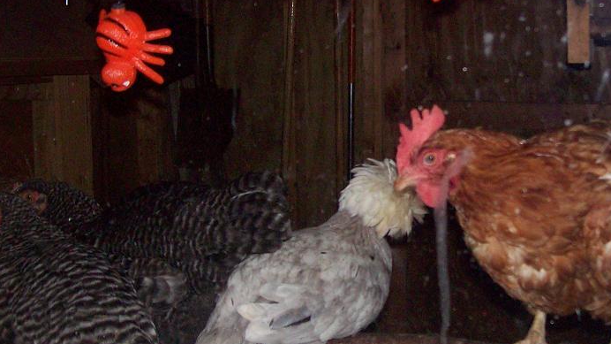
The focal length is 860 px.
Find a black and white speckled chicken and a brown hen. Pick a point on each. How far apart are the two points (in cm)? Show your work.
Black and white speckled chicken: pixel (176, 240), depth ≈ 130.0 cm
Brown hen: pixel (556, 218), depth ≈ 92.8 cm
Gap in the image plane ≈ 50.8 cm
Depth gap = 130.0 − 92.8 = 37.2 cm
Straight-line distance = √(gap in the image plane² + depth gap²) = √(50.8² + 37.2²) = 63.0 cm
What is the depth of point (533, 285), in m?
0.969
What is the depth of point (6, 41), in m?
1.405
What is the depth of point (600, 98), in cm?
149.2
